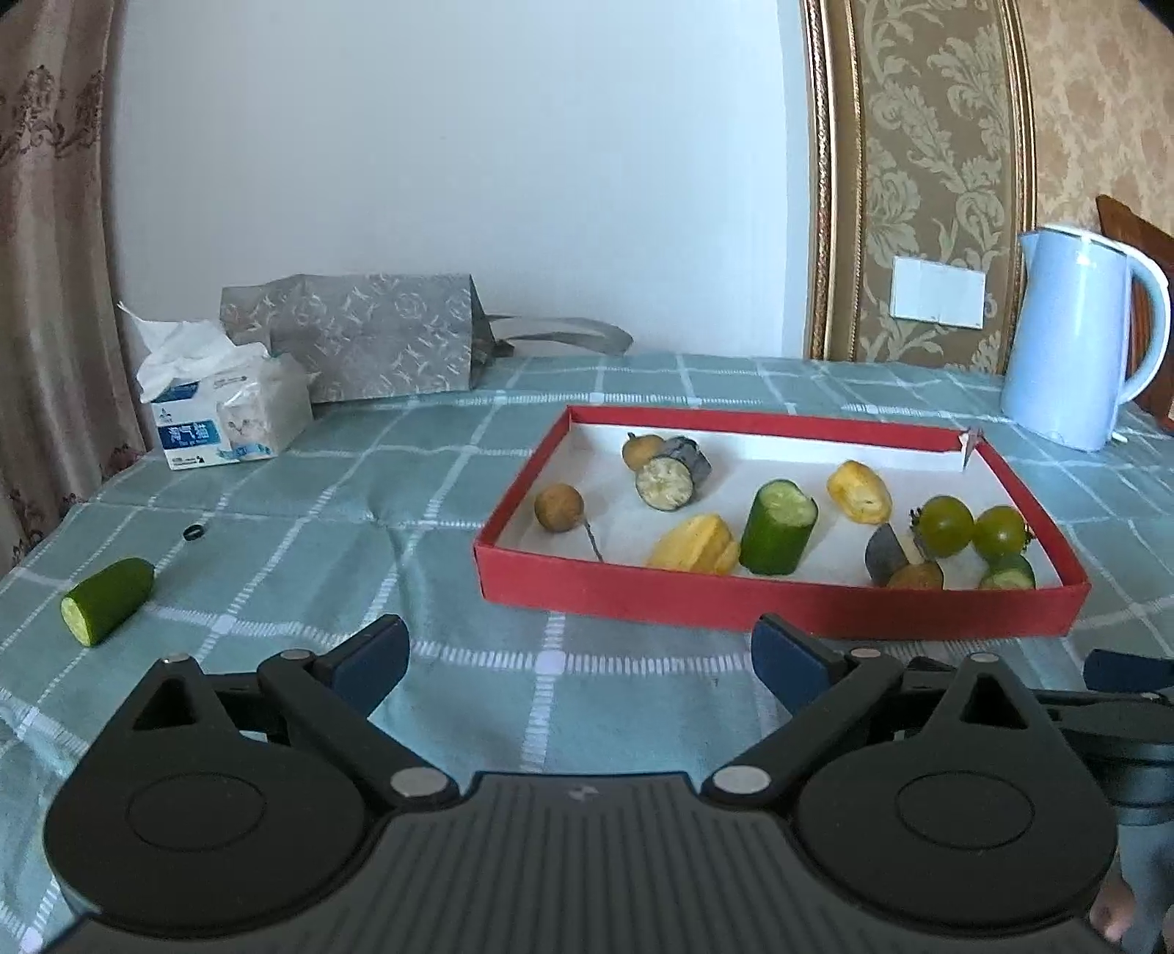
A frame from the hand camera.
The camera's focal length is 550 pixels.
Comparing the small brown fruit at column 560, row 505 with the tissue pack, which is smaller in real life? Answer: The small brown fruit
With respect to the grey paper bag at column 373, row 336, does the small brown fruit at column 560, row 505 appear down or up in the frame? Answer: Down
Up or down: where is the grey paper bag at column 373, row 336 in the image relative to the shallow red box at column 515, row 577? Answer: Up
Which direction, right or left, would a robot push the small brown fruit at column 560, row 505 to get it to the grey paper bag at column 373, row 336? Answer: Left
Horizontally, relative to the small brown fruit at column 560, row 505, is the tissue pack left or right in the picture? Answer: Left
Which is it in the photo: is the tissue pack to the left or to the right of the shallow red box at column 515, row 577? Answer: Left
